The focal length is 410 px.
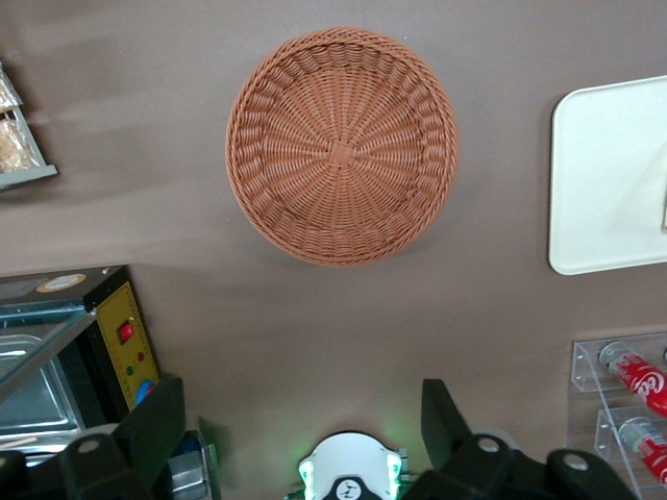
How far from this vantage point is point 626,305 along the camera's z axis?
2.103 ft

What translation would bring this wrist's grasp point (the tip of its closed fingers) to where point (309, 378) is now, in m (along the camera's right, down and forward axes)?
(-0.035, 0.159, 0.529)

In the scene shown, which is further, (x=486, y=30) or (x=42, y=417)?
(x=42, y=417)

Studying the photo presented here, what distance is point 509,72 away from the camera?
0.524 m

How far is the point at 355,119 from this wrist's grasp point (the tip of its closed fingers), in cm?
43.8

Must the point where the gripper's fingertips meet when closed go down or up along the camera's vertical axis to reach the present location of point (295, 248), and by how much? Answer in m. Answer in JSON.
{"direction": "up", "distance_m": 0.062}

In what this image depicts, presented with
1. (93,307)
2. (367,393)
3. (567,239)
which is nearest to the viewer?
(93,307)

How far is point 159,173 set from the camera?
1.878ft

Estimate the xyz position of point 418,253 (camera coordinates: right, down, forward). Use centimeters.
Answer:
(12.4, -0.2, 61.2)

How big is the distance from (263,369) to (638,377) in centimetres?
58.4

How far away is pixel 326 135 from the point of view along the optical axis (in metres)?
0.541

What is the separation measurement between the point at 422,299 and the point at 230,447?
17.83 inches

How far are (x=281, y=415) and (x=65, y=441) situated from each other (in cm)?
32.5

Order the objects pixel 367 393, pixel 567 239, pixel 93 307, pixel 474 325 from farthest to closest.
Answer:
pixel 367 393 → pixel 474 325 → pixel 567 239 → pixel 93 307

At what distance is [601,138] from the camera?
0.550 m

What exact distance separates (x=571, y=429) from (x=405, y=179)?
561 millimetres

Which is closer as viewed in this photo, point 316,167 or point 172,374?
point 316,167

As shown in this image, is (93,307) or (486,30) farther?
(93,307)

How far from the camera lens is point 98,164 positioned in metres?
0.569

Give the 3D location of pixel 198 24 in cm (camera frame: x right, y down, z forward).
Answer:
(-17.4, -29.2, 50.7)

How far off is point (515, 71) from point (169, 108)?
1.511 ft

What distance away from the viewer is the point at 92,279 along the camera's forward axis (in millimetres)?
577

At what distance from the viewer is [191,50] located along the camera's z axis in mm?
517

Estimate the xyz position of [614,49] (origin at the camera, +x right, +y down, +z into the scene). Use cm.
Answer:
(35.5, -26.3, 51.3)

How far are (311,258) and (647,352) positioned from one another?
58.5 centimetres

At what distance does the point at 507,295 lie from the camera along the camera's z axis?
2.086 feet

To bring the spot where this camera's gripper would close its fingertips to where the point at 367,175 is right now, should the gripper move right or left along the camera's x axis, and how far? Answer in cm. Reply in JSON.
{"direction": "right", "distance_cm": 5.5}
